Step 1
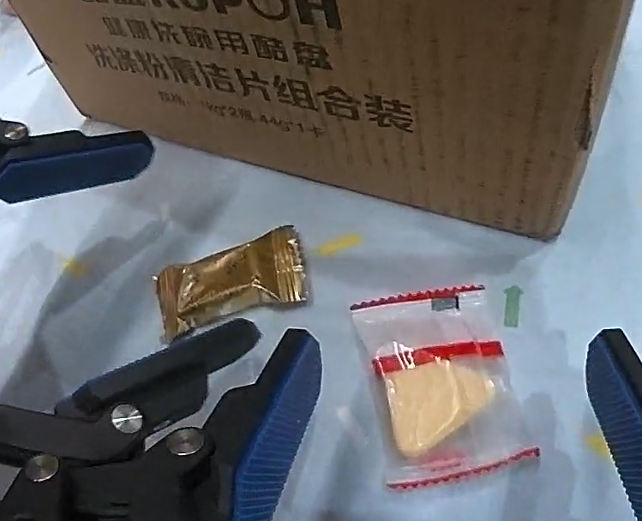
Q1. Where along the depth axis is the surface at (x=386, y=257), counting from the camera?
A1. About 178 mm.

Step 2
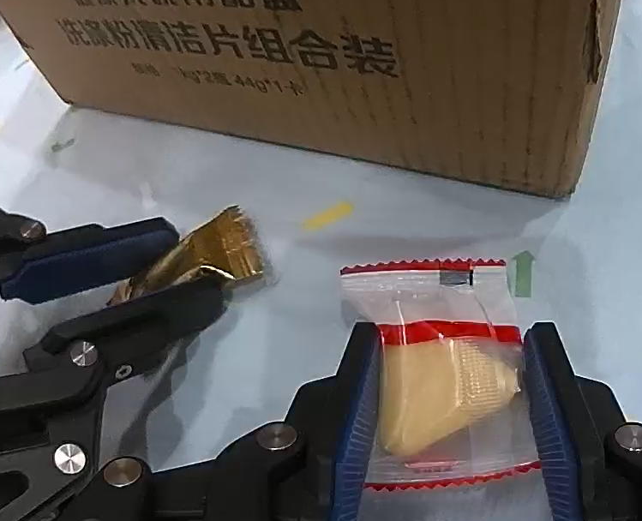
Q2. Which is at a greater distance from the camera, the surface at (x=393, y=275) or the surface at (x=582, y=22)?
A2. The surface at (x=393, y=275) is further.

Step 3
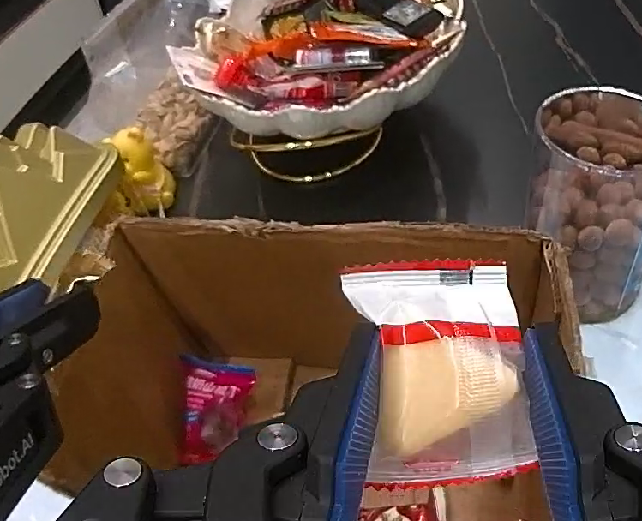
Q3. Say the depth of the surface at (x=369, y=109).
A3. Roughly 402 mm.

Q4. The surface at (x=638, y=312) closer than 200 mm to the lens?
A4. no

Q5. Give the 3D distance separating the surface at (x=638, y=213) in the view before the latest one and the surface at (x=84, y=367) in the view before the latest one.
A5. Roughly 157 mm.

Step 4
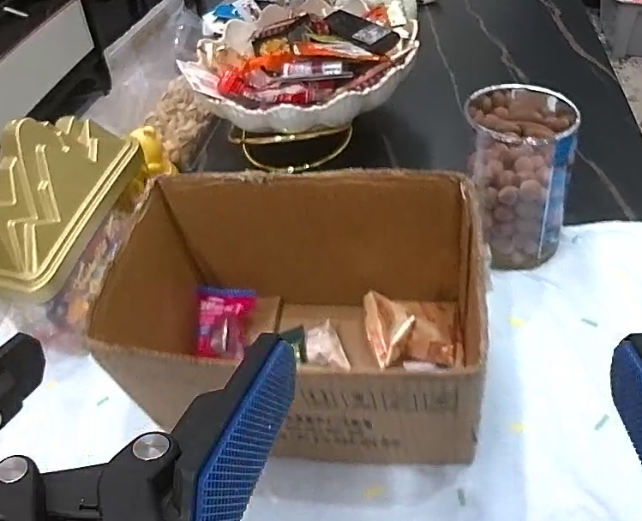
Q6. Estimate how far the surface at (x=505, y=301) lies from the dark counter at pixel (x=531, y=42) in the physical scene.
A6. Straight line: 536 mm.

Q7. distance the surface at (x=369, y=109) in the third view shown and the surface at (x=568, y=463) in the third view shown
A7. Around 363 mm.

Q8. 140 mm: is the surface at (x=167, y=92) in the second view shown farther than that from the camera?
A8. yes

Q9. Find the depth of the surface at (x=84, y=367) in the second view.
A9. The depth is 116 mm.

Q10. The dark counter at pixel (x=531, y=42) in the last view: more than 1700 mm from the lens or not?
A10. no

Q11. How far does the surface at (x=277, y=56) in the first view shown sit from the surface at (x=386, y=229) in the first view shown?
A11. That's roughly 73 mm.

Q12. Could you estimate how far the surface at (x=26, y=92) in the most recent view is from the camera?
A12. Around 1377 mm.

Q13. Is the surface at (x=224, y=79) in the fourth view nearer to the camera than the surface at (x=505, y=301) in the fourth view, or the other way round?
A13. It looks like the surface at (x=505, y=301) in the fourth view is nearer.

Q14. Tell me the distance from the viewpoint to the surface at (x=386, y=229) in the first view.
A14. It's about 183 mm away.

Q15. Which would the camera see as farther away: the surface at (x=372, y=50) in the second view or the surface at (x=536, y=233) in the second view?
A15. The surface at (x=536, y=233) in the second view.

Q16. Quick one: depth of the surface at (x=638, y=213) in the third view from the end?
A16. The camera is 136 mm from the surface at (x=638, y=213) in the third view from the end.

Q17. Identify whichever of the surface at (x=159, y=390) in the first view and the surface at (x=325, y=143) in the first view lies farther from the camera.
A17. The surface at (x=325, y=143) in the first view, it's more distant.

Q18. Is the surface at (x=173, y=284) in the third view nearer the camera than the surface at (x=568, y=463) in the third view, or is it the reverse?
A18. The surface at (x=568, y=463) in the third view is closest.

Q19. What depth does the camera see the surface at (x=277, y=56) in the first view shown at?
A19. 138 mm.

